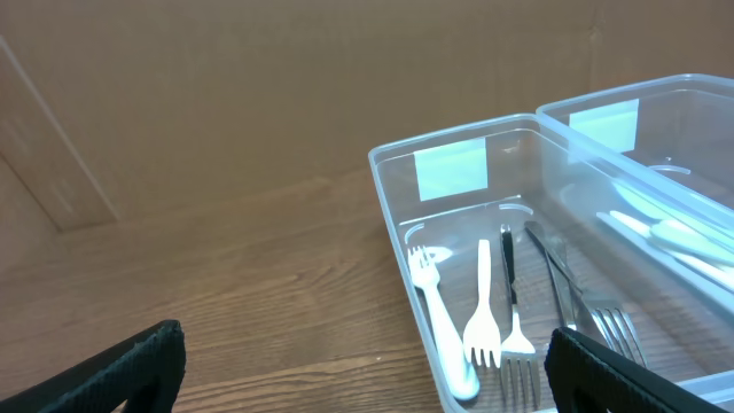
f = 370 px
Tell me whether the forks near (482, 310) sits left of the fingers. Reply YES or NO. NO
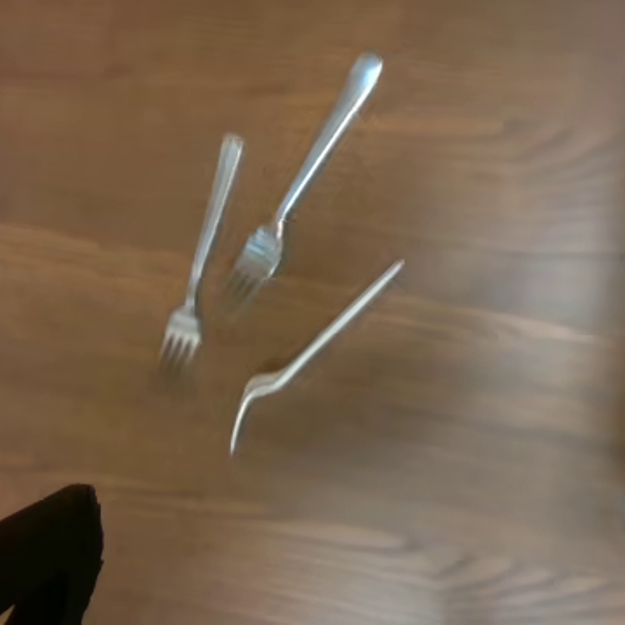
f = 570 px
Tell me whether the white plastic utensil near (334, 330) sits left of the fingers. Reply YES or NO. YES
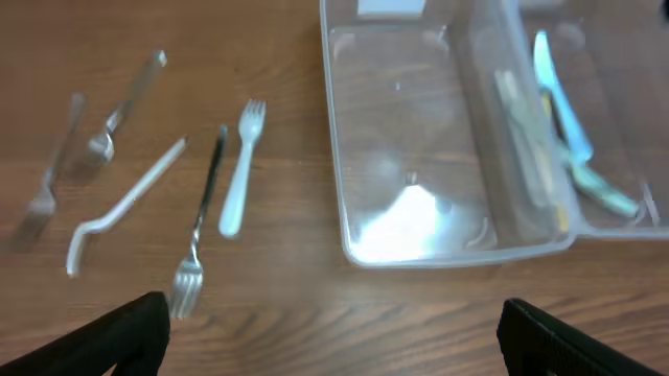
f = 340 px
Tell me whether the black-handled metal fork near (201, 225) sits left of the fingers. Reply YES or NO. YES
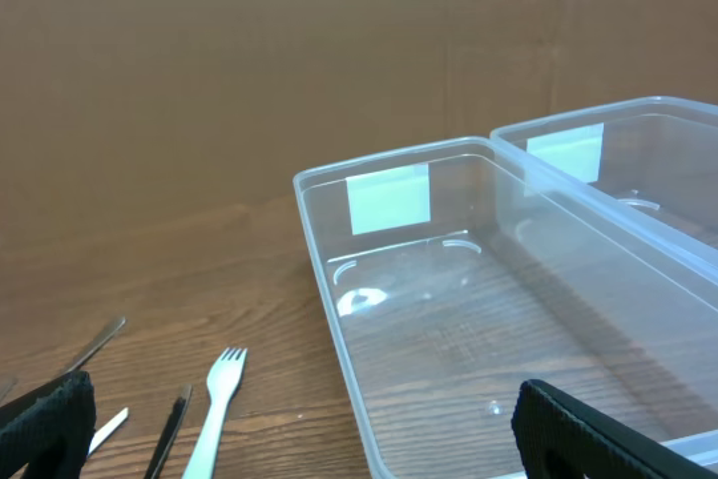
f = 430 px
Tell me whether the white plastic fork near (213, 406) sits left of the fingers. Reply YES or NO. YES
